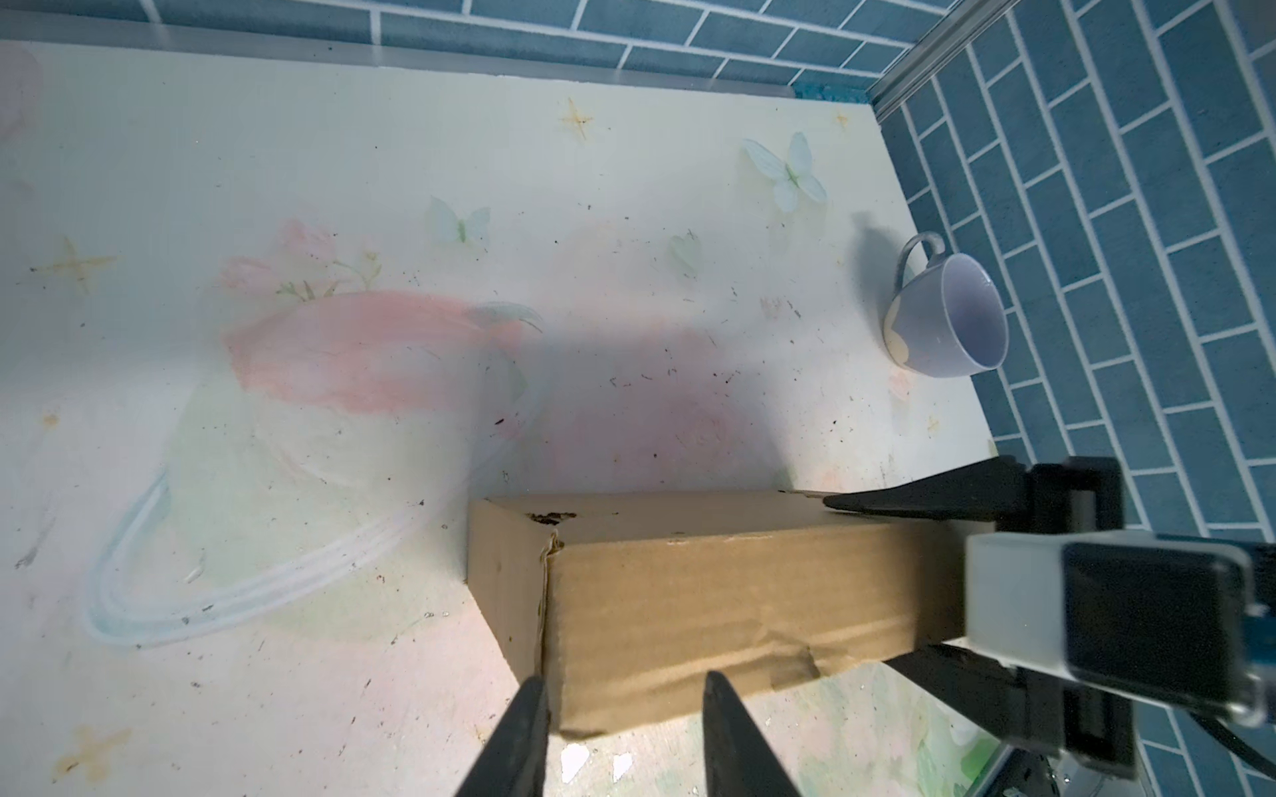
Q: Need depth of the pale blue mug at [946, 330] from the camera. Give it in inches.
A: Approximately 17.3 in.
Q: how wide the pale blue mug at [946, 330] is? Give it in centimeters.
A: Approximately 12.5 cm.
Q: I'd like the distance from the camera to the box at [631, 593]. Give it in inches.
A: Approximately 5.5 in.
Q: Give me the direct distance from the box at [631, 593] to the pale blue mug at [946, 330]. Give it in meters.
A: Approximately 0.459 m.
